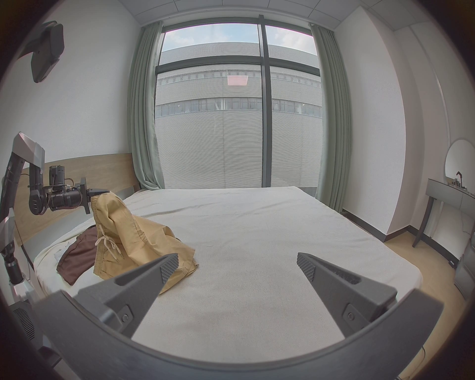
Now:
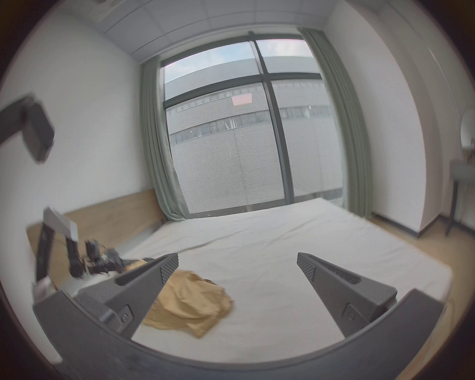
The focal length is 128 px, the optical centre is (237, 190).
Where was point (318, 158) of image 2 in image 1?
[299, 151]
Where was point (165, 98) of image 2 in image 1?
[159, 63]
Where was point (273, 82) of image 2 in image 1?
[272, 69]
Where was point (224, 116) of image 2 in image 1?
[215, 95]
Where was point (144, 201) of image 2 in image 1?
[120, 164]
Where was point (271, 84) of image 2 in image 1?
[269, 69]
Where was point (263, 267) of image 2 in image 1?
[230, 235]
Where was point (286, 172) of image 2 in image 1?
[266, 158]
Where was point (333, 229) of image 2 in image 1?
[302, 214]
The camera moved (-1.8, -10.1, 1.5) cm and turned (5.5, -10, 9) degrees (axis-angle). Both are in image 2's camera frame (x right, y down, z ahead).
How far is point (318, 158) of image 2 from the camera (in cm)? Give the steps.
Match in image 1: (299, 151)
Lens distortion: too large to triangulate
Depth by eye ≈ 131.2 cm
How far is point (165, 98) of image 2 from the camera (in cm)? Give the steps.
Match in image 1: (159, 63)
Lens distortion: too large to triangulate
Depth by eye ≈ 148.2 cm
